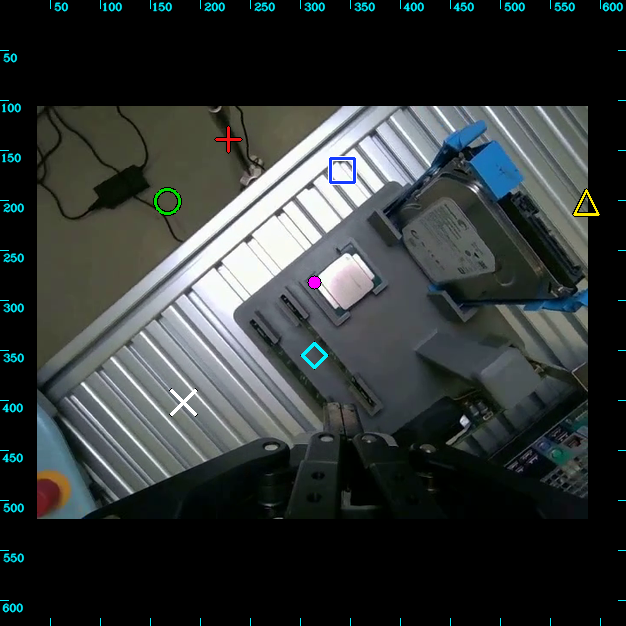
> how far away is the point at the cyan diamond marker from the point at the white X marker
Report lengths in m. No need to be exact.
0.14 meters
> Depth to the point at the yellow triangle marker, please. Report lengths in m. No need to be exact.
0.34 meters
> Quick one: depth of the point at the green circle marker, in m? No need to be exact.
1.14 meters
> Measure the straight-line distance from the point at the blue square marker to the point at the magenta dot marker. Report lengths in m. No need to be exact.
0.12 meters
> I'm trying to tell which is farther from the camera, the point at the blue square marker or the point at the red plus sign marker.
The point at the red plus sign marker
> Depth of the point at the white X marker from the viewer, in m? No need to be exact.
0.34 meters
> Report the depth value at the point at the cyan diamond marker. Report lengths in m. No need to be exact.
0.33 meters
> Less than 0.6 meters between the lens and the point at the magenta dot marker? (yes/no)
Yes
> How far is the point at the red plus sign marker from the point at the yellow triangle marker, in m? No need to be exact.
0.55 meters
